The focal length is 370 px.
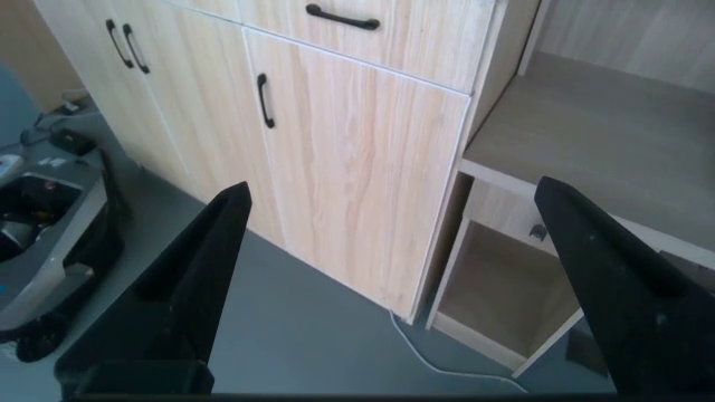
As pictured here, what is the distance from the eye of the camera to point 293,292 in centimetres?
107.9

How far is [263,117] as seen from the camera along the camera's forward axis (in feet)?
2.339

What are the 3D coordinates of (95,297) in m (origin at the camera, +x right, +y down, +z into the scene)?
(-0.765, 0.263, 1.066)

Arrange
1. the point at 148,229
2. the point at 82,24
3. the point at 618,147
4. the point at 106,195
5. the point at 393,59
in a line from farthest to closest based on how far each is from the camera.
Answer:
the point at 148,229 → the point at 106,195 → the point at 82,24 → the point at 618,147 → the point at 393,59

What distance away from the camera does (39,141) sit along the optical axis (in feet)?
4.700

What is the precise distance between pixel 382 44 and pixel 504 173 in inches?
10.24

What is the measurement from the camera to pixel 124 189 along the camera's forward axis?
1289mm

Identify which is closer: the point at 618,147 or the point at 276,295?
the point at 618,147

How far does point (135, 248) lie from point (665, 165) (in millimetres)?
1328

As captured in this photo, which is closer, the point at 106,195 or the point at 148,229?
the point at 106,195

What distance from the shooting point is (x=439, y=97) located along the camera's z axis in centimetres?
52.4

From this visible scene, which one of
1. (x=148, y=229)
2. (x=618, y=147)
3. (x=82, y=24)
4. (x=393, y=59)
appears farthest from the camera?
(x=148, y=229)

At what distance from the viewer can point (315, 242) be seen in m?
0.959

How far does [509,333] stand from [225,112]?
86.2 centimetres

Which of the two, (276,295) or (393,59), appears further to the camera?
(276,295)

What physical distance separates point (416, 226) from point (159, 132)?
2.568 ft

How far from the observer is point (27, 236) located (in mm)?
1022

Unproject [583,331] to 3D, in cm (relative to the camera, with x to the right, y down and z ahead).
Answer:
(62.2, 34.0, 100.6)

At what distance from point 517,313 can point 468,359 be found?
0.178 meters

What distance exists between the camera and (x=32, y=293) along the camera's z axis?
904 mm

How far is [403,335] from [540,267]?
1.391 feet

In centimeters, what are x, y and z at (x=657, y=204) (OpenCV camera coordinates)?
(42.4, -0.4, 51.7)

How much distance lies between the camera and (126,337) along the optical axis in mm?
72
